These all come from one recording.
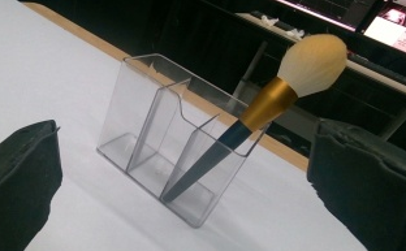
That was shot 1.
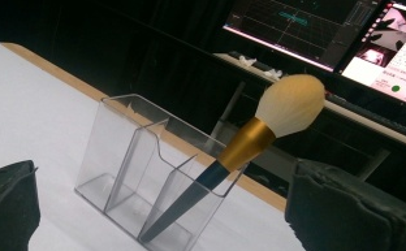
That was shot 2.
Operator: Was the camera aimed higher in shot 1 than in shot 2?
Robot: No.
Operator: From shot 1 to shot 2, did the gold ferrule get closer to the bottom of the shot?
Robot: Yes.
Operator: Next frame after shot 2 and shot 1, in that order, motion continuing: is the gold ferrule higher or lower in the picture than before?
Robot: Higher.
